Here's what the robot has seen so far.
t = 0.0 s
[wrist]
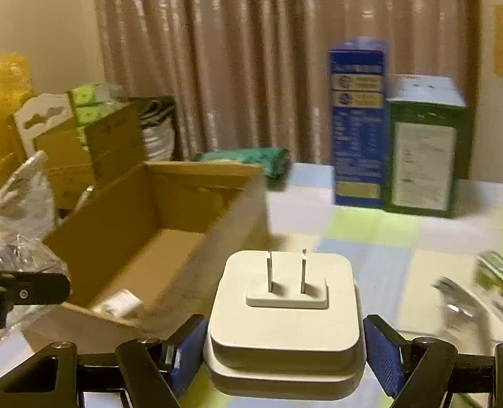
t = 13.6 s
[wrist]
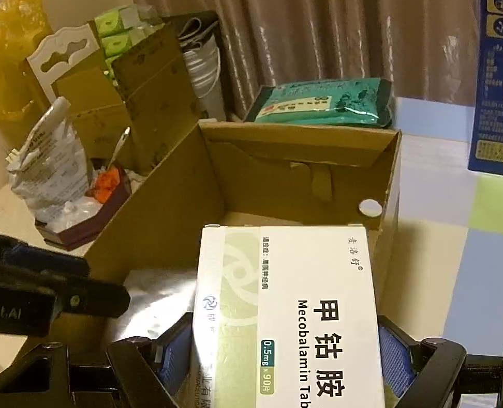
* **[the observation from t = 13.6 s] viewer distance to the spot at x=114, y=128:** 1.11 meters
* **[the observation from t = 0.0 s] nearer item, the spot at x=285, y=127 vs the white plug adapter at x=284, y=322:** The white plug adapter at x=284, y=322
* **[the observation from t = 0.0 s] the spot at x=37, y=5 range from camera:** 1.57 meters
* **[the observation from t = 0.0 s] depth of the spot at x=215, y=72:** 1.74 meters
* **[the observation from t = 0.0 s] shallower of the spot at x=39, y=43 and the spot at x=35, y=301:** The spot at x=35, y=301
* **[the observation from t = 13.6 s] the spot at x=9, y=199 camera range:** 1.29 meters
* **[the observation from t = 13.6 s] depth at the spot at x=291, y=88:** 0.63 meters
